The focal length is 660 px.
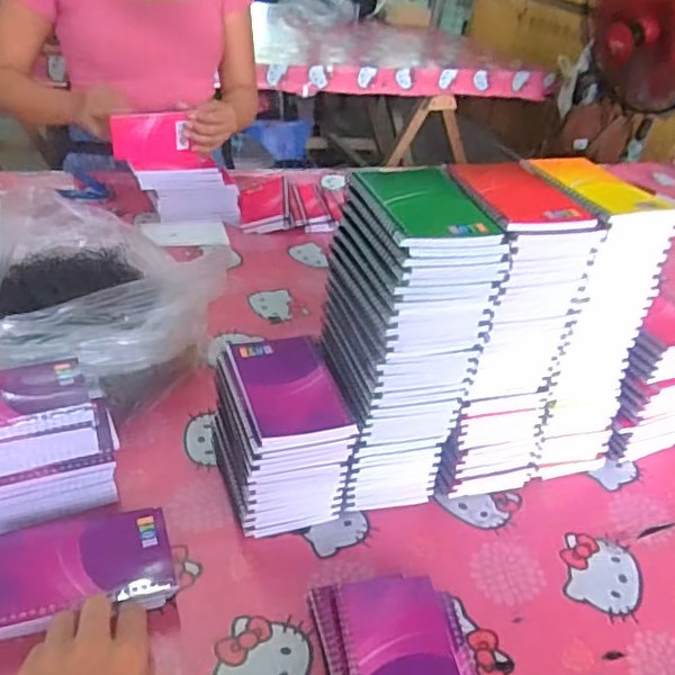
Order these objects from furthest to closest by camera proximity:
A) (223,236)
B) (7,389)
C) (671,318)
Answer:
(223,236) → (671,318) → (7,389)

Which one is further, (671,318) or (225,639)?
(671,318)

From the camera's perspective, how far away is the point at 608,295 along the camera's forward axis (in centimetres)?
59.2

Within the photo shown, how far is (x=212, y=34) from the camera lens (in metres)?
1.25

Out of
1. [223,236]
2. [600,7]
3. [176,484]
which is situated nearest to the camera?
[176,484]

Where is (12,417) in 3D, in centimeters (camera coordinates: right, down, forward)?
(-26.2, 6.5, 53.3)

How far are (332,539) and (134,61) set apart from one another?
98.3 cm

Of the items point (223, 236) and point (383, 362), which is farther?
point (223, 236)

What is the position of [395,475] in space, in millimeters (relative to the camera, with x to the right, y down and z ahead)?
(53, 127, 607)

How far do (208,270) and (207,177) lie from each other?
1.347 feet

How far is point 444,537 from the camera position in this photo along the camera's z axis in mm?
614

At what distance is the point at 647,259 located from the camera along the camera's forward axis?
0.59 m

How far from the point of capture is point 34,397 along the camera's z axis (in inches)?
21.91

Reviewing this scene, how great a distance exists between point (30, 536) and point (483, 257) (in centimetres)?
40.9

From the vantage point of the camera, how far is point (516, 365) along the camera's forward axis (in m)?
0.59

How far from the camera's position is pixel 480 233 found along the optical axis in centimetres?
49.0

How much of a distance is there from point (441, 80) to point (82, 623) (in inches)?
97.33

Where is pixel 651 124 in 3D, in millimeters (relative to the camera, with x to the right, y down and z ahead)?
(1074, -728, 2256)

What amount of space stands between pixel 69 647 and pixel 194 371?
1.211ft

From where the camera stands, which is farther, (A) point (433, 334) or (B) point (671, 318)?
(B) point (671, 318)

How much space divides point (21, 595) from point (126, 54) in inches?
39.50

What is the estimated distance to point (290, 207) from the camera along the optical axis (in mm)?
1121

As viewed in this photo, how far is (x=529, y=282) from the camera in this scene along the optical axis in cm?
53.6
